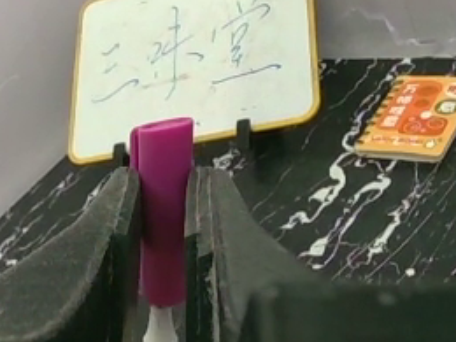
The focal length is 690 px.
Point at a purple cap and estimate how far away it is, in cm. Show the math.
Pixel: (160, 144)
Opposite edges: (161, 121), (161, 306)
Apparent span = 306 - 121 = 185 px
True span ≈ 4.1 cm
Distance = focal length × true span / apparent span = 690 × 4.1 / 185 = 15.3 cm
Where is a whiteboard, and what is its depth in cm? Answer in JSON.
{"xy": [207, 42], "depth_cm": 72.9}
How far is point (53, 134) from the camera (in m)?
0.88
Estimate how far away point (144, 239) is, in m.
0.15
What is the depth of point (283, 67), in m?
0.67
